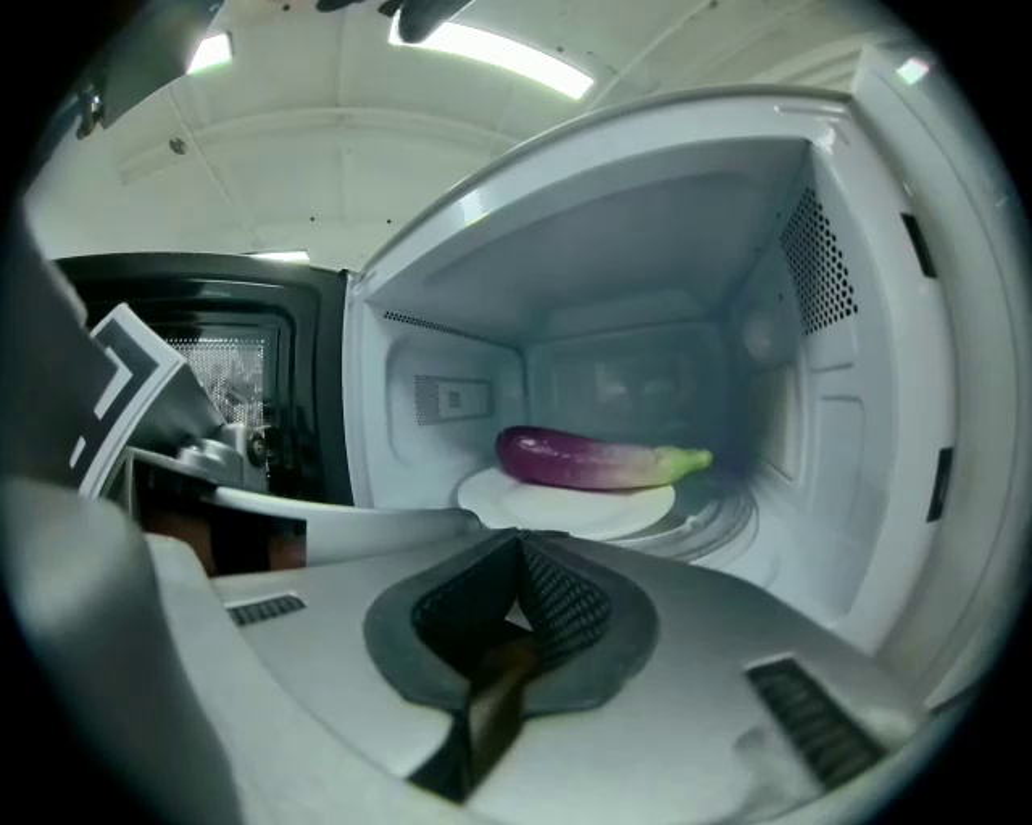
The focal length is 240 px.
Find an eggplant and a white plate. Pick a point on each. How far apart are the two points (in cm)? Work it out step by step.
Eggplant: at (532, 453), depth ≈ 18.6 cm
White plate: at (500, 500), depth ≈ 15.5 cm
Difference across the image ≈ 3.4 cm
Depth difference = 18.6 - 15.5 = 3.1 cm
Distance = √(difference across the image² + depth difference²) = √(3.4² + 3.1²) = 4.6 cm
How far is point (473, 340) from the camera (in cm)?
28.0
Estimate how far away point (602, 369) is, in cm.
32.4
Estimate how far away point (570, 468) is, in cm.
16.9
